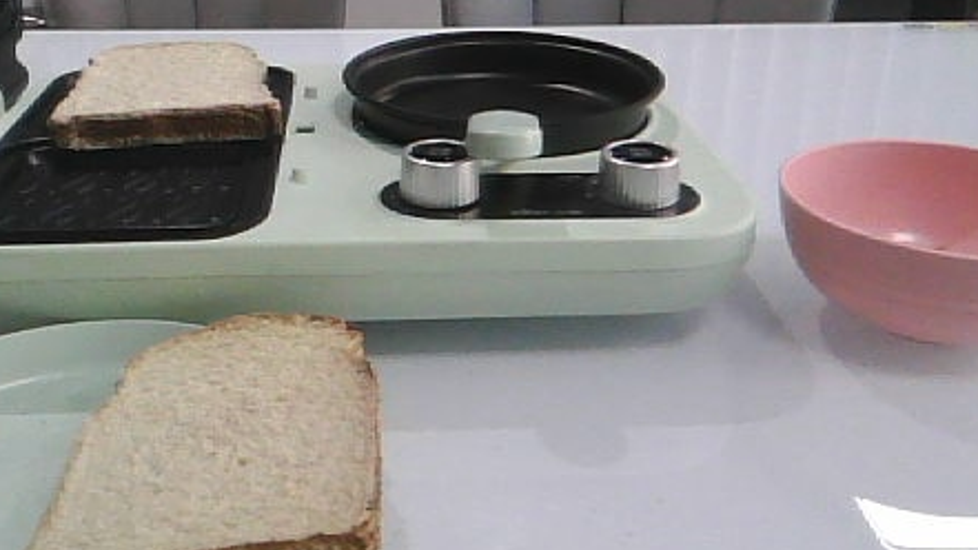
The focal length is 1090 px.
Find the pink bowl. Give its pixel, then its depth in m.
(930, 240), 0.519 m
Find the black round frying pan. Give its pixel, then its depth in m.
(577, 92), 0.624 m
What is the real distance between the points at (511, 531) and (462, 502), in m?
0.02
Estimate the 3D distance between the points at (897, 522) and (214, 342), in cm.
24.5
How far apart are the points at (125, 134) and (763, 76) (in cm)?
52.9
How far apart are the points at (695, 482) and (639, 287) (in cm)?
8.3
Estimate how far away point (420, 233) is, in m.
0.43
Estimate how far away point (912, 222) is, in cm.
52.3
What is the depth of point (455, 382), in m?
0.45
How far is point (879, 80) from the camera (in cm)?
83.5
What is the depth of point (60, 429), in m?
0.40
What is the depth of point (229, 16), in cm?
182.7
